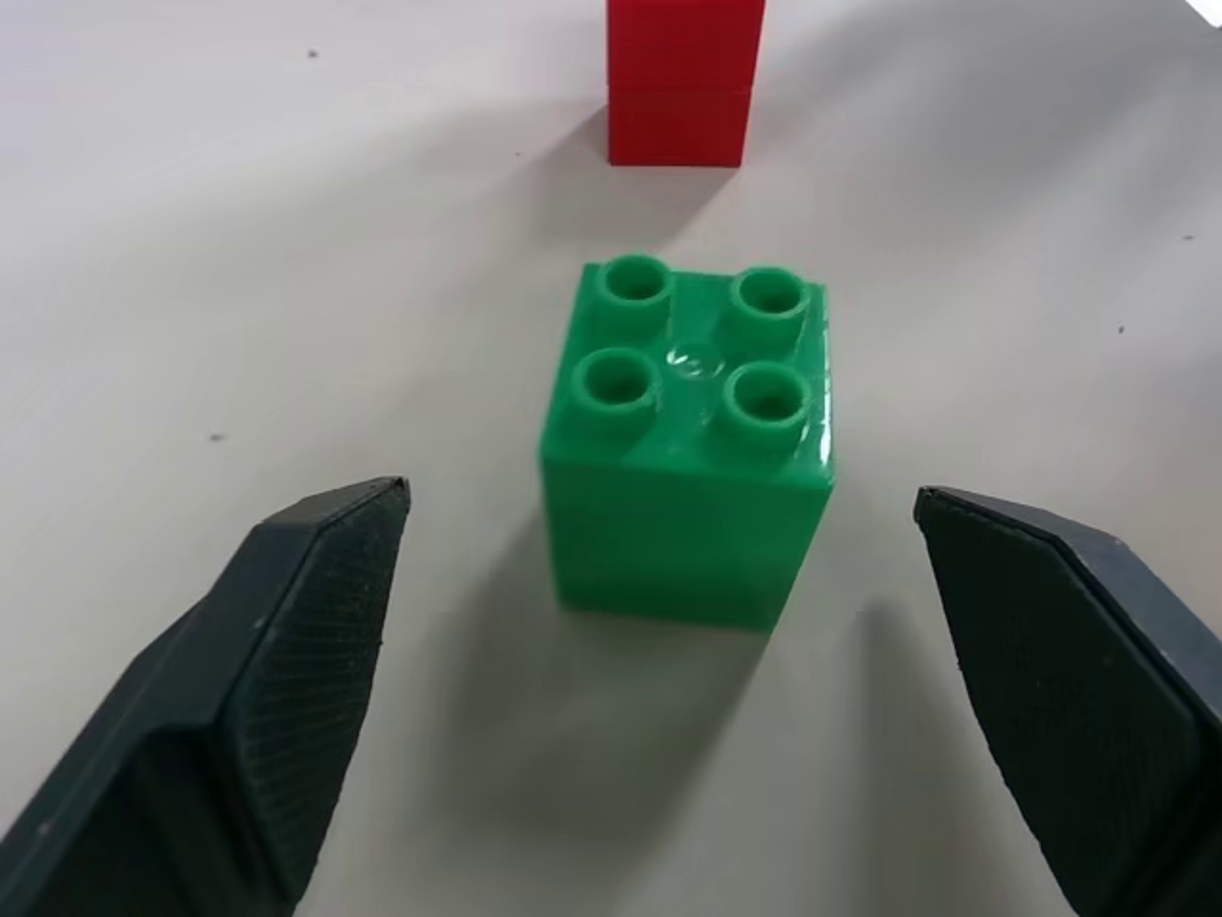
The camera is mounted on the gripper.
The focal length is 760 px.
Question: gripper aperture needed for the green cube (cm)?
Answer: It's about 3.0 centimetres across.

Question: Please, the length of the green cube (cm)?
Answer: I'd put the green cube at 4.6 centimetres.

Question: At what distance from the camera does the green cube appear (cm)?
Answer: Its depth is about 8.0 centimetres.

